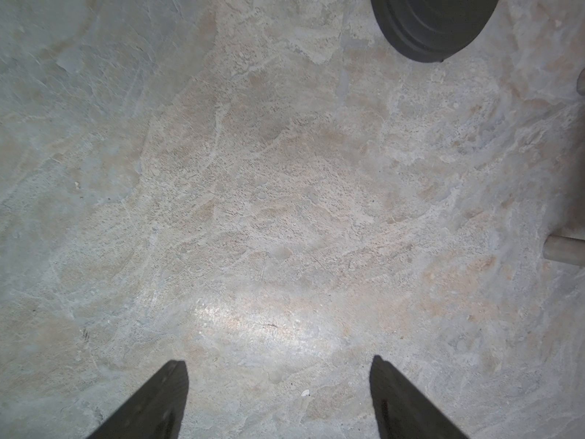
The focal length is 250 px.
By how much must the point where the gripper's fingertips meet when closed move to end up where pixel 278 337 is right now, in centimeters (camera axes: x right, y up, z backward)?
(-1.0, -5.1, -13.6)

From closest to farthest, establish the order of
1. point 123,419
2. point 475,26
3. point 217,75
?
point 123,419, point 217,75, point 475,26

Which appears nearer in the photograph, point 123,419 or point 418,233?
point 123,419

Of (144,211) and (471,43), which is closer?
(144,211)

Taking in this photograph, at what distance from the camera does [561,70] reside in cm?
25.5

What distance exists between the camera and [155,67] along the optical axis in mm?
177

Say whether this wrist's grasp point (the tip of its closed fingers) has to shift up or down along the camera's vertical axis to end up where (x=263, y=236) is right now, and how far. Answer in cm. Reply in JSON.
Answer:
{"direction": "up", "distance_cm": 4.0}

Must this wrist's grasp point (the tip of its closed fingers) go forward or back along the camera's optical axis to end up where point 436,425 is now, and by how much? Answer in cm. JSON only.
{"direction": "back", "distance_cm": 3.3}

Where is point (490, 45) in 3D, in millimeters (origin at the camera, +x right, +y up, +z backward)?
(175, 144, -234)

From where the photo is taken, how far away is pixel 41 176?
0.553ft

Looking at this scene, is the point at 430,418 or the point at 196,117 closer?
the point at 430,418

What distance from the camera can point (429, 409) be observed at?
65 mm

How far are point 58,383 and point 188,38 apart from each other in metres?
0.278

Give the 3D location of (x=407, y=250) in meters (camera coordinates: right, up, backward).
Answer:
(0.113, -0.029, -0.247)

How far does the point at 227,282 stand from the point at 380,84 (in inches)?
8.11

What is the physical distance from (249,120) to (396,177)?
0.461 feet

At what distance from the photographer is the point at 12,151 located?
0.534ft

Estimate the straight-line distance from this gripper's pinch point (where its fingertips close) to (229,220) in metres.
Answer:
0.132

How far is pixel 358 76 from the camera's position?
8.32 inches

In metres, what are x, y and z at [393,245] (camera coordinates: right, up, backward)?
(0.097, -0.024, -0.243)

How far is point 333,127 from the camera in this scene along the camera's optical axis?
0.213 metres

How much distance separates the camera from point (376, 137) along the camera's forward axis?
223 mm

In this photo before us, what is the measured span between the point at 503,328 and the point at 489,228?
121mm

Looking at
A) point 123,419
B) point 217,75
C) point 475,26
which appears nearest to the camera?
point 123,419

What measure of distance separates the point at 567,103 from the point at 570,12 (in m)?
0.073

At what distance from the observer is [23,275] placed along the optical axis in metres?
0.173

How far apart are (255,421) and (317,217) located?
0.199 metres
